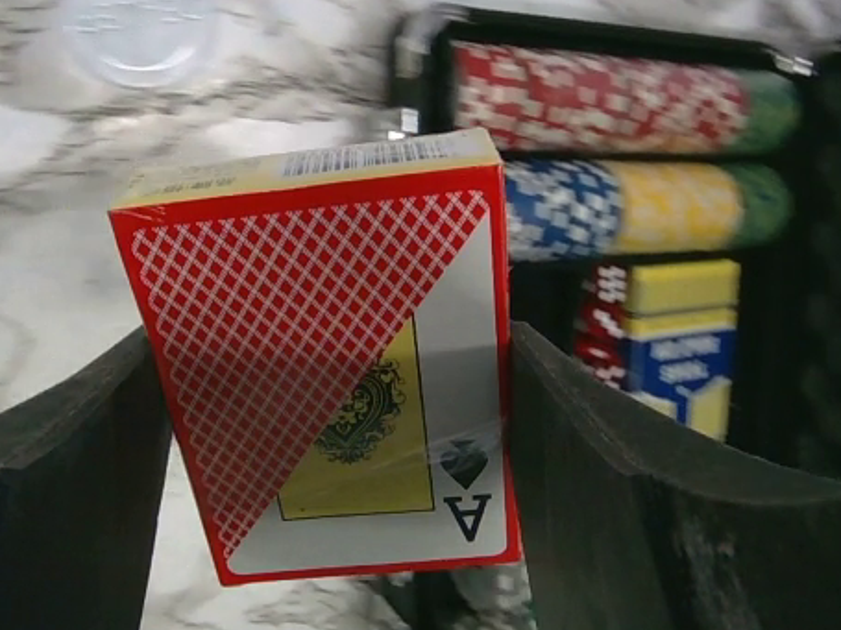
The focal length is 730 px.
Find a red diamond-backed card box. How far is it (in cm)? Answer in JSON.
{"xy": [329, 351], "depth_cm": 12.8}
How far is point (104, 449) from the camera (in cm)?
10.0
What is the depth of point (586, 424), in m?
0.090
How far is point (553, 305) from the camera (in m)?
0.321
